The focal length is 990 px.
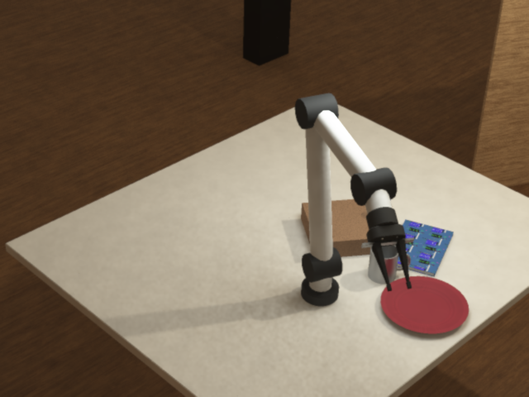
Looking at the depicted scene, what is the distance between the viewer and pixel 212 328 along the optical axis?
8.184 feet

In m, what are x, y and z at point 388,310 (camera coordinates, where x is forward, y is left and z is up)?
(2.552, -0.320, -0.288)

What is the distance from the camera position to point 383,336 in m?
2.491

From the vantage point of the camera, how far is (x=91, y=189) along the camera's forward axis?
4.072 m

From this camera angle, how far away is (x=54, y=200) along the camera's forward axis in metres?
4.001

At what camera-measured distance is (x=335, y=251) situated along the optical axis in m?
2.547

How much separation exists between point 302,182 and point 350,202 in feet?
0.763

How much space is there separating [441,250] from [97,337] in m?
1.245

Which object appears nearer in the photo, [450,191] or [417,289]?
[417,289]

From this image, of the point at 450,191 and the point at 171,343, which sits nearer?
the point at 171,343

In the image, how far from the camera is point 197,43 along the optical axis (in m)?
5.229

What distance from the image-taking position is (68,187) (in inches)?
160.70

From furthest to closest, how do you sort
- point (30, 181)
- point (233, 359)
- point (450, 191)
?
point (30, 181) > point (450, 191) > point (233, 359)

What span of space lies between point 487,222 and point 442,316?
47.1 cm

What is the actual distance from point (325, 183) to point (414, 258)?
0.446 m

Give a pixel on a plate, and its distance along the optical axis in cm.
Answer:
[425, 305], 258.7 cm

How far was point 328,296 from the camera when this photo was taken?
100.83 inches

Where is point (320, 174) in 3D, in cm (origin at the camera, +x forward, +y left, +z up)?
(243.0, -13.7, 5.8)
